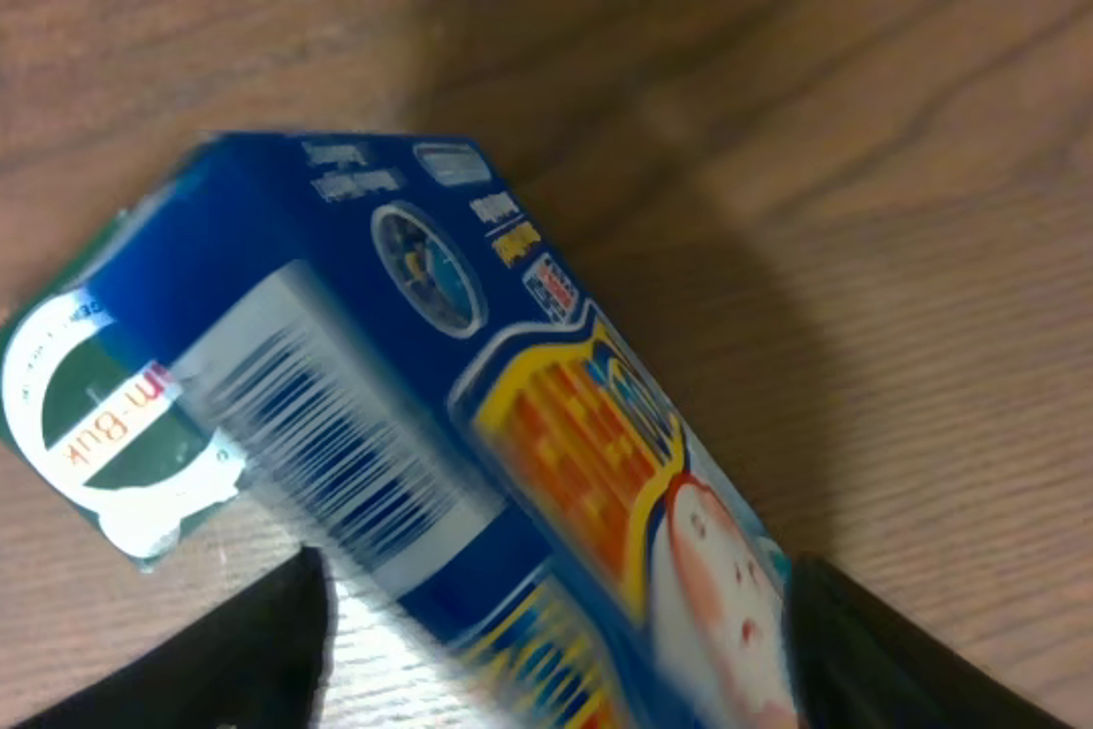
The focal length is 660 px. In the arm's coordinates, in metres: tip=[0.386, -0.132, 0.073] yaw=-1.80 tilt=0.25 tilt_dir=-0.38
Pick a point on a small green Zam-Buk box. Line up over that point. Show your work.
Small green Zam-Buk box: pixel (81, 412)
Going straight down, the gripper lands at: (557, 602)
Gap right in the image ~ -0.107 m
Gap up in the image ~ 0.012 m
Image right, in the arm's axes = (cos(yaw), sin(yaw)) = (cos(-1.80), sin(-1.80)) = (-0.227, -0.974)
Image up, in the arm's axes = (-sin(yaw), cos(yaw)) = (0.974, -0.227)
Move = gap right * image right + gap up * image up = -0.107 * (-0.227, -0.974) + 0.012 * (0.974, -0.227) = (0.036, 0.101) m
Target = tip + move = (0.386, -0.132) + (0.036, 0.101) = (0.422, -0.031) m
Distance to move = sqrt(0.036**2 + 0.101**2) = 0.107 m
Lined up to begin with (within 0.02 m)? 0.107 >= 0.02, so no
